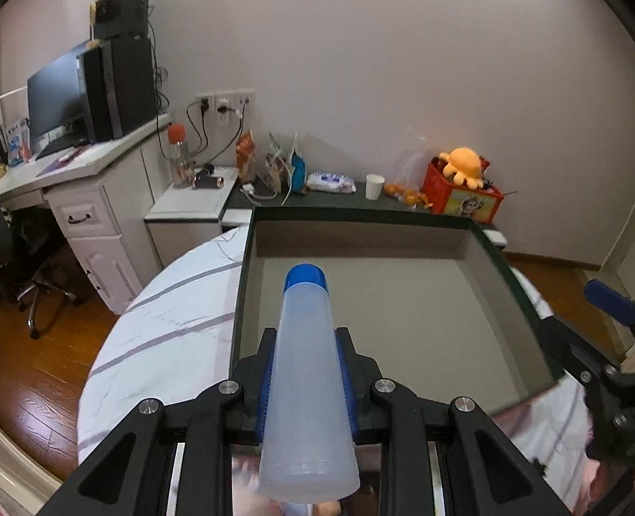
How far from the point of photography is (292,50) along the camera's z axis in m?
0.79

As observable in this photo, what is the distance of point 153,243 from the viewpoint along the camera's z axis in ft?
2.94

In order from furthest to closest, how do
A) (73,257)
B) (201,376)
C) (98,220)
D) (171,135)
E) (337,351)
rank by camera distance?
(73,257) → (171,135) → (98,220) → (201,376) → (337,351)

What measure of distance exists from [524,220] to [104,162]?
2067mm

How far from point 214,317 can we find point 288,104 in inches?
38.42

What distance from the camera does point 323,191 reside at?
1069 mm

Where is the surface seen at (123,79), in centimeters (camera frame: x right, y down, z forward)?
(-62.8, -60.4, 55.5)

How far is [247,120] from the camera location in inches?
38.27

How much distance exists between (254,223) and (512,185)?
1.50 m

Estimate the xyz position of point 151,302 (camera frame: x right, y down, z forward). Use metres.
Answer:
(-0.172, 0.046, 0.236)

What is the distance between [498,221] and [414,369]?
5.015 ft

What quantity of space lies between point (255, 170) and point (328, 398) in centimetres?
109.7

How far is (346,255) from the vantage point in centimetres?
31.1

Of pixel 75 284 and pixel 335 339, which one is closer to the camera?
pixel 335 339

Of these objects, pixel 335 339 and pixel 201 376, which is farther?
pixel 201 376

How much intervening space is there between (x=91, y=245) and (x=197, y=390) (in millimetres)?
860

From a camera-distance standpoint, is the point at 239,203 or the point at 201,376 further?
the point at 239,203

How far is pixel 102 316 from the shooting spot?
93.7 centimetres

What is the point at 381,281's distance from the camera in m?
0.29

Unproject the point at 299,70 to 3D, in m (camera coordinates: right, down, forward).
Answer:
(-0.060, -0.729, 0.848)

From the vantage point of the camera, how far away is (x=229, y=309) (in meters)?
0.24

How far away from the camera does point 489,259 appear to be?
0.28 meters

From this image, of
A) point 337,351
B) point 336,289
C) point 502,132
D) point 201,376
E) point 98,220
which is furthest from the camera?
point 502,132
